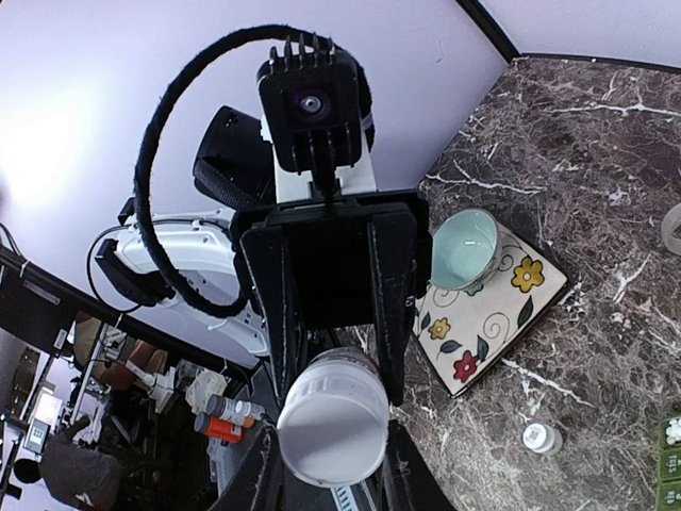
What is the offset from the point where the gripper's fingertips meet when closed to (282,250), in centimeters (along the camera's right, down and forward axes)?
(-2.1, -5.4, 6.1)

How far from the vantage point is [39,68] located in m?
0.470

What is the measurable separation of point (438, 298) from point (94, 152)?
66.7cm

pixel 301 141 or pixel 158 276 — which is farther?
pixel 158 276

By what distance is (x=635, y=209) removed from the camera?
332mm

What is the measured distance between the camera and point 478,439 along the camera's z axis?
0.372 meters

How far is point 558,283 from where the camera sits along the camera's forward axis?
0.371 meters

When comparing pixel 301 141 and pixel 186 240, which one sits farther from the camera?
pixel 186 240

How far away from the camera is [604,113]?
0.414 metres

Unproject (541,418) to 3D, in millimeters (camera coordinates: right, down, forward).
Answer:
(229, 177, 325)

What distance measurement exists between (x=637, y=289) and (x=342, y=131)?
376 millimetres

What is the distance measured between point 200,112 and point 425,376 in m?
0.586

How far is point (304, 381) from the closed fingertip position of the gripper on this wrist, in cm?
1.9

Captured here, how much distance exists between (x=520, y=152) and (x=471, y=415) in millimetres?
415

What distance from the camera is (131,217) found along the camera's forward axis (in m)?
0.387

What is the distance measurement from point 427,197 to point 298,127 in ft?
1.932

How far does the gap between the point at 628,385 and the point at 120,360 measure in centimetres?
109.1

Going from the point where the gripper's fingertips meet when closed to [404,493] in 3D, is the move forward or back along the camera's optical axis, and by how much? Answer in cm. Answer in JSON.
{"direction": "back", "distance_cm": 2.8}

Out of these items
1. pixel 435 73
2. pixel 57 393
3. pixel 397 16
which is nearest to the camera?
pixel 397 16

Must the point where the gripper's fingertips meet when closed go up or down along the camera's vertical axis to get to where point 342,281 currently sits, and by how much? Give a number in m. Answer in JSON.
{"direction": "up", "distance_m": 0.039}

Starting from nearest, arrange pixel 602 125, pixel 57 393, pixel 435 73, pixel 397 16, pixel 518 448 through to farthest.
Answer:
pixel 518 448
pixel 602 125
pixel 397 16
pixel 435 73
pixel 57 393

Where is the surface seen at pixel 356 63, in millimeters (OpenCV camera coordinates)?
(10, -71, 121)

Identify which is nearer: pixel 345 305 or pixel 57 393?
pixel 345 305

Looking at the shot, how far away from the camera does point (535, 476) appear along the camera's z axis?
29.3 centimetres

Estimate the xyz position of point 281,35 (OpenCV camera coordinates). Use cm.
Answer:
(-1.9, -8.6, 12.5)

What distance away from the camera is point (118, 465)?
2119 mm

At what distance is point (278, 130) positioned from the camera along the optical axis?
0.437 feet
